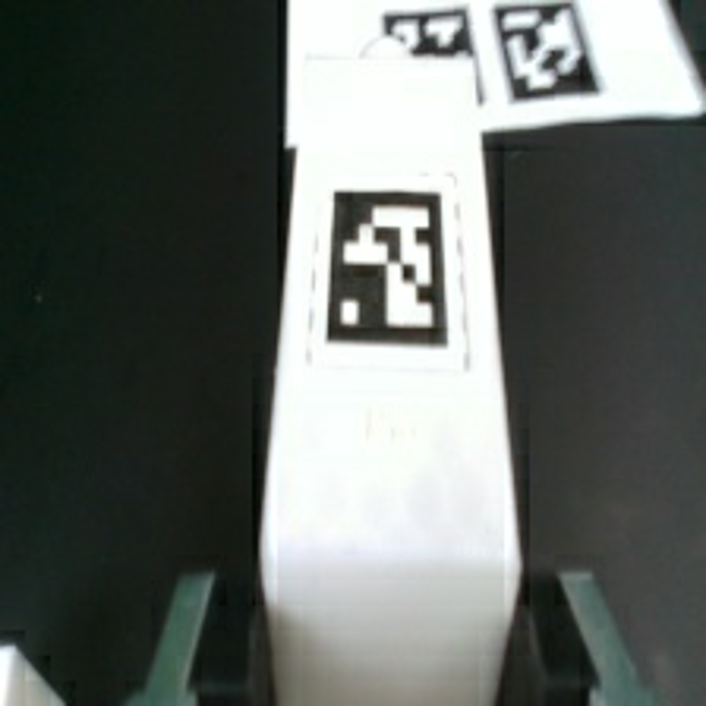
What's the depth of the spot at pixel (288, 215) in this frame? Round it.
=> Approximately 23 centimeters
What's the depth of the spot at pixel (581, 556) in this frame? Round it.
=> Approximately 17 centimeters
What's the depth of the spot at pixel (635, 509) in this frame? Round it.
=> Approximately 18 centimeters
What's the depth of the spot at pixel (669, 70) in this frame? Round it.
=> Approximately 26 centimeters
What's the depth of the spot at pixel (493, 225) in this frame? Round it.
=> Approximately 22 centimeters
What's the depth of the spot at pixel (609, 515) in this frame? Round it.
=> Approximately 18 centimeters
